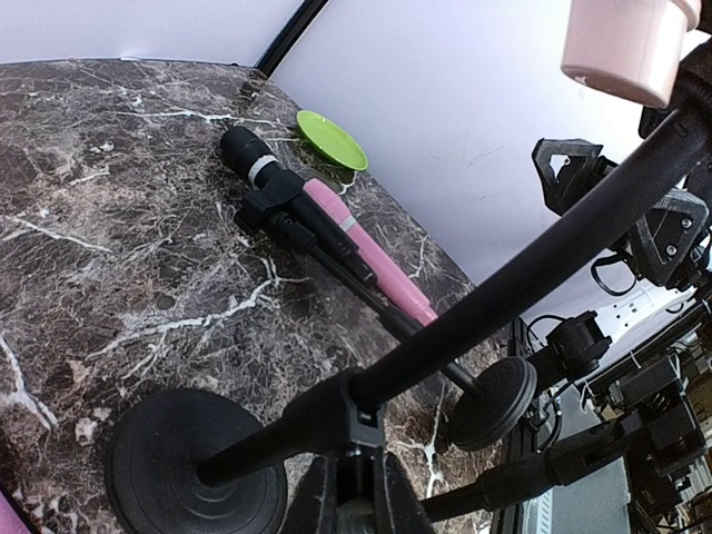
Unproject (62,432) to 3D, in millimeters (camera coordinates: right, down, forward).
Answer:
(-153, 88, 153)

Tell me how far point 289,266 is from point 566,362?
1.367ft

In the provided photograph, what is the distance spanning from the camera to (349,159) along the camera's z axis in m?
0.637

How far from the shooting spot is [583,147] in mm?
243

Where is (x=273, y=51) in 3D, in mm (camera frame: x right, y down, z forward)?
(-155, -458, 708)

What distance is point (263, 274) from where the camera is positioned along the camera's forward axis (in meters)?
0.340

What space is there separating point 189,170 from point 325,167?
255 mm

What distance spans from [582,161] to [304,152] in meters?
0.403

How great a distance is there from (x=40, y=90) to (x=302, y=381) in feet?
1.270

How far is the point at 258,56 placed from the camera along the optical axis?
2.290ft

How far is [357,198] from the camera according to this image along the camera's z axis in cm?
57.6

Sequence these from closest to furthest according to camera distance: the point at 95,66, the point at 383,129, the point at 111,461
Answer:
1. the point at 111,461
2. the point at 95,66
3. the point at 383,129

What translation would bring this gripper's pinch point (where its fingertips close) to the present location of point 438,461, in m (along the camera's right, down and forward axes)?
(0.086, 0.131, 0.236)

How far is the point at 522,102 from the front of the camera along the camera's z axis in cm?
60.2

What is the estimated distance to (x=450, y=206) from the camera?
72.7 centimetres

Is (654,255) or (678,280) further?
(678,280)

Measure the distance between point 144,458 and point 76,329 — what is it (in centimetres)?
9.2

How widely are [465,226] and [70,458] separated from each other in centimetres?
72.0

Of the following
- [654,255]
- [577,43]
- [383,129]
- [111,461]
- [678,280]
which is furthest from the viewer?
[383,129]

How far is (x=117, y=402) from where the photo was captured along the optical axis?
0.612ft

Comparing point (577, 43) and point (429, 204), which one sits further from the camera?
point (429, 204)

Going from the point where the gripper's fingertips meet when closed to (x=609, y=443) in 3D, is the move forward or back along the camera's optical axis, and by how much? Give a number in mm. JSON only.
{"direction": "forward", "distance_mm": 39}

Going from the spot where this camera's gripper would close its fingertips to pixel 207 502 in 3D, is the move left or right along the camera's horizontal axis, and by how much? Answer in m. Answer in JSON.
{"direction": "left", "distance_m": 0.078}

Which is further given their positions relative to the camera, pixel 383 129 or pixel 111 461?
pixel 383 129

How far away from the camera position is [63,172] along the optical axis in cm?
24.8

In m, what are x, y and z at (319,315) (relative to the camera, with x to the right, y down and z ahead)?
(-0.025, 0.044, 0.356)

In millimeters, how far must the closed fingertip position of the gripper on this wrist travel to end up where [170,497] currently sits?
131
